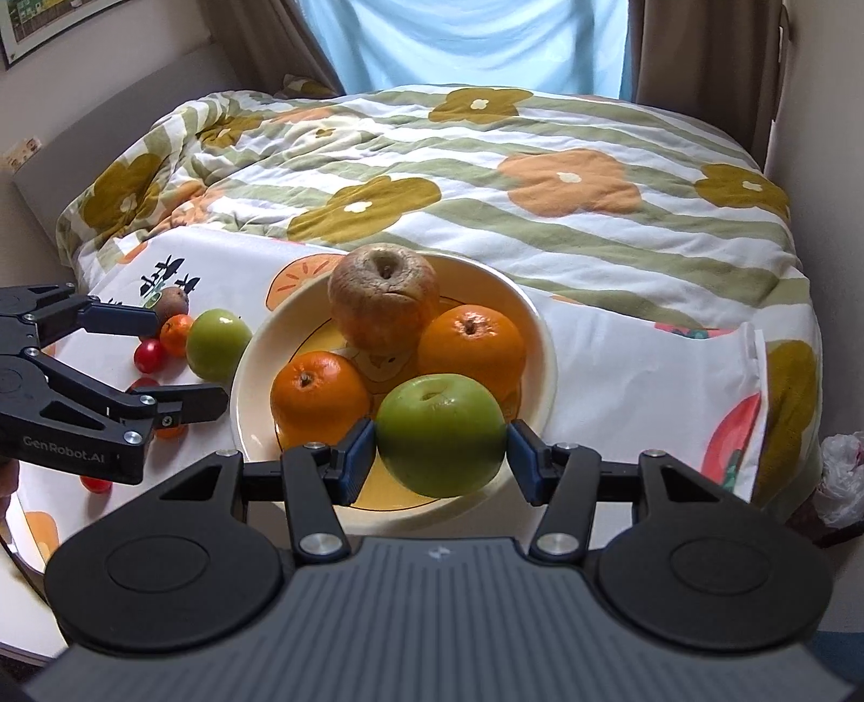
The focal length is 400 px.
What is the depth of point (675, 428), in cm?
20.6
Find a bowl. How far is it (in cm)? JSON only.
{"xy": [301, 325], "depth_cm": 28.5}
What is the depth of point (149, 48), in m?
0.993
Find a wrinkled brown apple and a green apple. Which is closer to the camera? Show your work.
Wrinkled brown apple: pixel (382, 291), depth ≈ 22.6 cm
Green apple: pixel (439, 427), depth ≈ 12.7 cm
Depths: 12.7 < 22.6
Answer: green apple
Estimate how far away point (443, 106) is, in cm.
103.5
